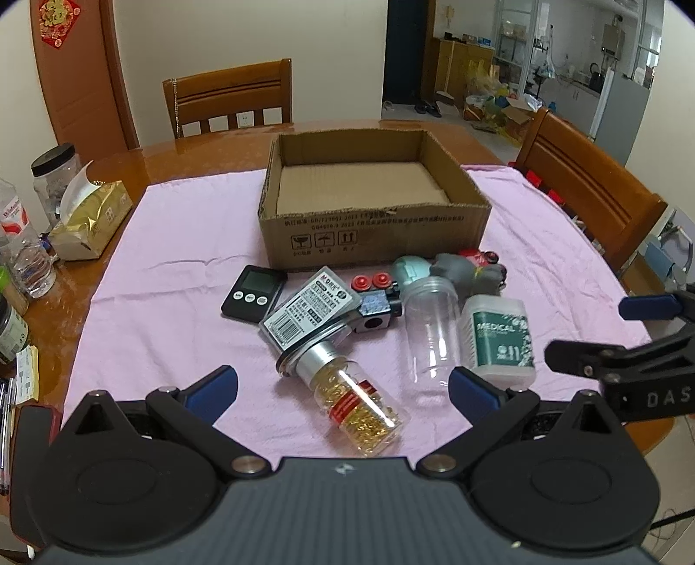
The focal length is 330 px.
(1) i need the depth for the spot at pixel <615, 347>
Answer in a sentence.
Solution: It's about 0.103 meters away.
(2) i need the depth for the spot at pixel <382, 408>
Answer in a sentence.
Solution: It's about 0.225 meters away.
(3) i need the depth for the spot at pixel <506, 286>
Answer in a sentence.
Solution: It's about 0.360 meters away.
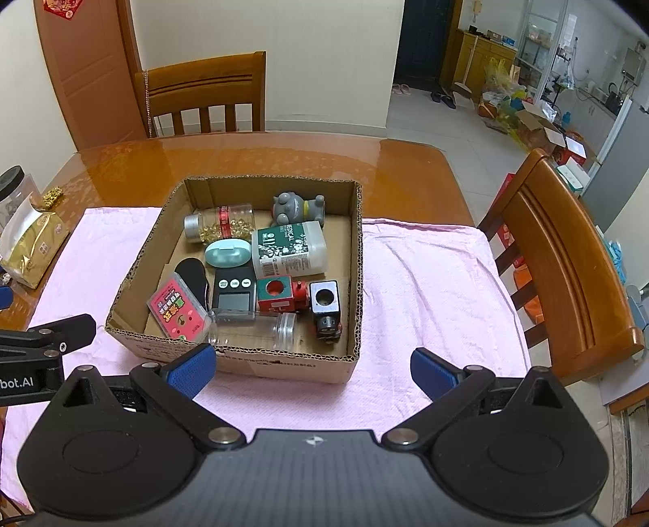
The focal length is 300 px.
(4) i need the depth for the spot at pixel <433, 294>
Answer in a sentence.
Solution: It's about 0.377 meters away.
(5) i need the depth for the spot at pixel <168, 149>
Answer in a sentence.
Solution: It's about 0.570 meters away.
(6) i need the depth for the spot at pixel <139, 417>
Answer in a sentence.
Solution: It's about 0.056 meters away.
